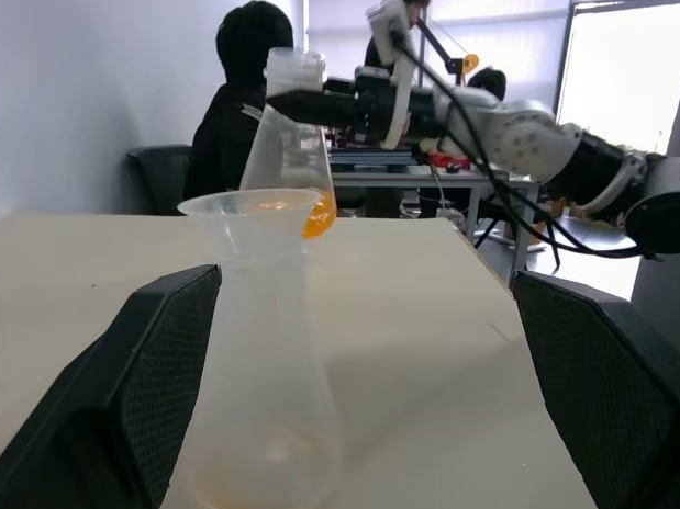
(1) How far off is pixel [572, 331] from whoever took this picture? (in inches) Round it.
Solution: Around 3 inches.
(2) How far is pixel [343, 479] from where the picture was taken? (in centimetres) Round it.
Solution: Around 23 centimetres.
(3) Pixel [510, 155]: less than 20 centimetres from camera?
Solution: No.
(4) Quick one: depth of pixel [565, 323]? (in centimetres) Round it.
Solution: Around 8 centimetres.
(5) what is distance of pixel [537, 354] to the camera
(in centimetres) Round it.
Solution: Around 9 centimetres.
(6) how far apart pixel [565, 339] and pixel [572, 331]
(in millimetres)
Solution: Around 3 millimetres.
